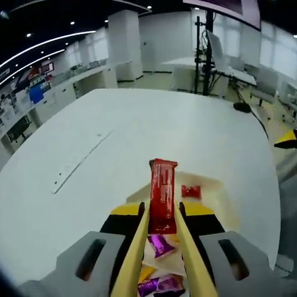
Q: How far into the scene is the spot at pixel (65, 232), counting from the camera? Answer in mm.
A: Around 213 millimetres.
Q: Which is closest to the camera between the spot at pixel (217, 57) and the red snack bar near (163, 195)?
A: The red snack bar near (163, 195).
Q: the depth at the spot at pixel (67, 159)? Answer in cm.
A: Around 38.8 centimetres.
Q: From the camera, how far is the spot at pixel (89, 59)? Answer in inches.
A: Around 157.8 inches.
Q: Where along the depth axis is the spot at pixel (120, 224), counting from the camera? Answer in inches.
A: Around 2.9 inches.
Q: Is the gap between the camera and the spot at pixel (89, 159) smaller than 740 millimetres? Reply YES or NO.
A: YES.
